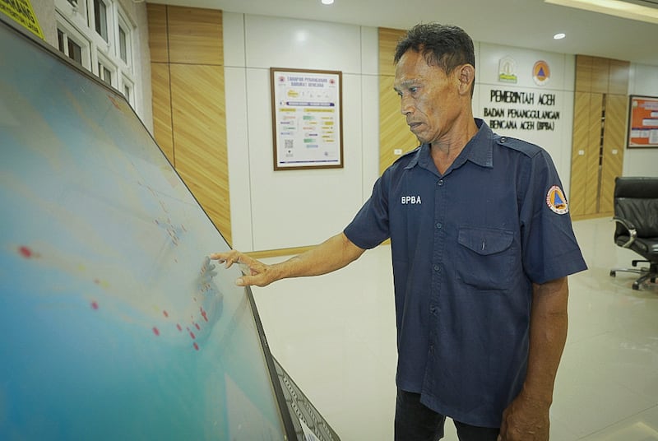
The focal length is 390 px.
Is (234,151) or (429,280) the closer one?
(429,280)

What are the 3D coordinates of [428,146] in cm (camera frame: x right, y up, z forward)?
(33, 24, 128)

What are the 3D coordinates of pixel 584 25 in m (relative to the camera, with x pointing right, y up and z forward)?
(3.93, 2.99, 5.98)

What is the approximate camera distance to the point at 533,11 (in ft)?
17.5

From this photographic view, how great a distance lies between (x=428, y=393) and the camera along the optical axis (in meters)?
1.21

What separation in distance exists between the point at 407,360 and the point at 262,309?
2646mm

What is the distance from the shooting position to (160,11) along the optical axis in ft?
15.7

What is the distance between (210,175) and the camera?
17.2 feet

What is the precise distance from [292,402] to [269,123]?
4880mm

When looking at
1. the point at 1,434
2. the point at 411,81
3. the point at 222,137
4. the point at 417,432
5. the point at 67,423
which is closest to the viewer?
the point at 1,434

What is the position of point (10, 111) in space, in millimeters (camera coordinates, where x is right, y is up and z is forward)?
(-396, 135, 482)

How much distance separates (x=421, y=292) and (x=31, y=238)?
3.38 feet

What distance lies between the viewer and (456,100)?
115 cm

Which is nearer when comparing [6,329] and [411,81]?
[6,329]

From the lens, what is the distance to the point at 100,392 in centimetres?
42

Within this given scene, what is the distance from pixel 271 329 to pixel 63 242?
9.72ft

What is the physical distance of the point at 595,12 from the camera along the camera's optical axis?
5453 mm

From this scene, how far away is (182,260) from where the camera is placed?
815 millimetres

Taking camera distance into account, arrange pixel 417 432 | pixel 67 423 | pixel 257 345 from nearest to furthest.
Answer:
pixel 67 423
pixel 257 345
pixel 417 432

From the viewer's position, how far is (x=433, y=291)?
119 cm

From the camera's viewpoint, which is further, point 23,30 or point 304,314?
point 304,314

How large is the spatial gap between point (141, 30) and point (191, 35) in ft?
2.38

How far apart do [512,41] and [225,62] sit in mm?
4917
